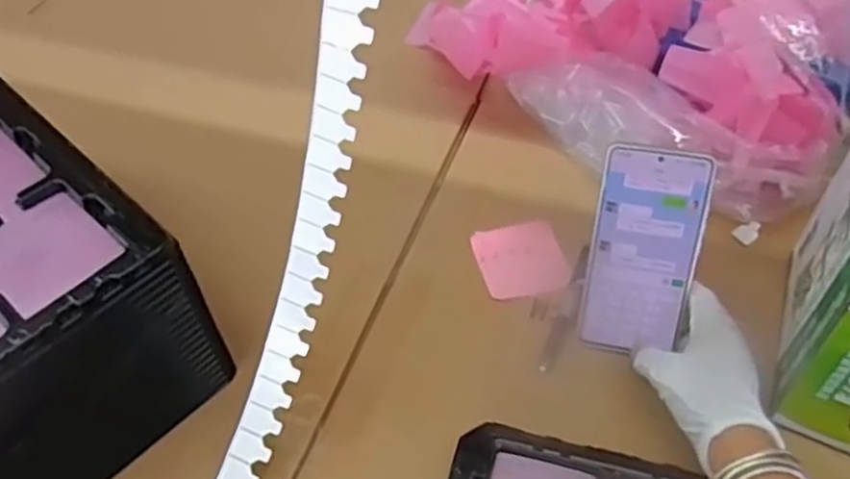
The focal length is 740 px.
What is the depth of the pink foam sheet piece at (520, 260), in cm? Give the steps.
Edge pixels: (479, 269), (563, 252)
True span parallel to the image plane ≈ 7.6 cm
Span in pixels = √((563 − 479)² + (269 − 252)²) = 86 px
Distance = focal length × true span ÷ span in pixels = 740 × 7.6 ÷ 86 = 65.4 cm
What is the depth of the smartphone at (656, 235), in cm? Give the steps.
Edge pixels: (662, 149), (629, 351)
True span parallel to the image plane ≈ 15.6 cm
Span in pixels = √((662 − 629)² + (351 − 149)²) = 205 px
Distance = focal length × true span ÷ span in pixels = 740 × 15.6 ÷ 205 = 56.3 cm
